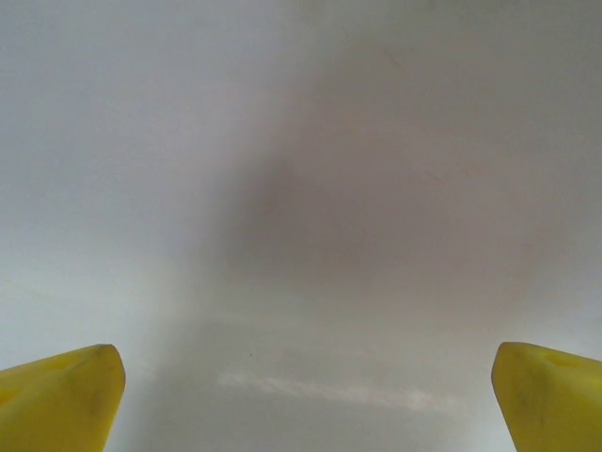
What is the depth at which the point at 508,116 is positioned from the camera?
0.147 m

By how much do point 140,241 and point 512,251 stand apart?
0.147m

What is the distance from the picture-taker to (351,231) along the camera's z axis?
0.143 metres

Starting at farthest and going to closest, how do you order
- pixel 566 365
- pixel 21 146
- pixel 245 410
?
1. pixel 245 410
2. pixel 21 146
3. pixel 566 365

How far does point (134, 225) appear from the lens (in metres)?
0.132

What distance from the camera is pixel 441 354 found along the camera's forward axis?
15.4 centimetres

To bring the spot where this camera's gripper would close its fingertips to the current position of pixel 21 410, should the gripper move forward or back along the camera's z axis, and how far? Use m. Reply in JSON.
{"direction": "back", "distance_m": 0.030}

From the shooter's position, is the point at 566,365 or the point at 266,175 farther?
the point at 266,175

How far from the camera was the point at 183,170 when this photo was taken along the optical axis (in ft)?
0.432

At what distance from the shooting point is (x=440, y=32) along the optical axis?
0.139 meters

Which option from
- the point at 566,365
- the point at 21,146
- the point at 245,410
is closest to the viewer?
the point at 566,365

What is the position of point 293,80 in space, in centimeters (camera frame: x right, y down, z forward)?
(-0.3, -5.2, 13.3)

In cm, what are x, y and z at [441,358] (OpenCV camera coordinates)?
(5.9, 5.5, 15.4)

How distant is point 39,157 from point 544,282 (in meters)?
0.202

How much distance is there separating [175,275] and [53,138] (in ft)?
0.204

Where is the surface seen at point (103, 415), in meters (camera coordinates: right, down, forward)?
(-0.047, 0.045, 0.087)

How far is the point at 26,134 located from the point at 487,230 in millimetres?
174

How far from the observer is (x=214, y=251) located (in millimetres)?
136

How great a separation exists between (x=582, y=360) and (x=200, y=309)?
11.4 centimetres

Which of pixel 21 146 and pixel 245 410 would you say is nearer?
pixel 21 146

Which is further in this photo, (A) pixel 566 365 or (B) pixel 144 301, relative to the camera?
(B) pixel 144 301

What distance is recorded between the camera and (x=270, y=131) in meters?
0.134

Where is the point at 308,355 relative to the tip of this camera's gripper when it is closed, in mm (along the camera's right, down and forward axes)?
(1, 16, 52)

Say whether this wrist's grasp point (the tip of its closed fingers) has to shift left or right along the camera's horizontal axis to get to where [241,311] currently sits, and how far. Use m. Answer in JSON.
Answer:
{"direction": "left", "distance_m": 0.024}

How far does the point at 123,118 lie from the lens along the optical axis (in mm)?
127

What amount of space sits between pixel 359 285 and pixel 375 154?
5.1 centimetres

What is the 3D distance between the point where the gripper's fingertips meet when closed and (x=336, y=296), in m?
0.053
